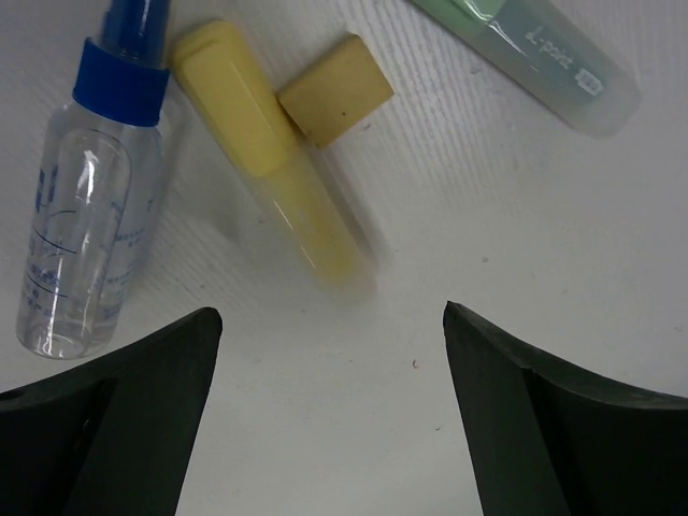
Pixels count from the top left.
**Question:** From where this photo was taken, how far away is the small yellow block?
**Answer:** 13.6 centimeters

**Question:** Left or right of the claw is the green highlighter seen at 524,37?
**Answer:** Right

**Question:** The green highlighter seen at 524,37 is how far from the camera?
**Answer:** 13.8 centimeters

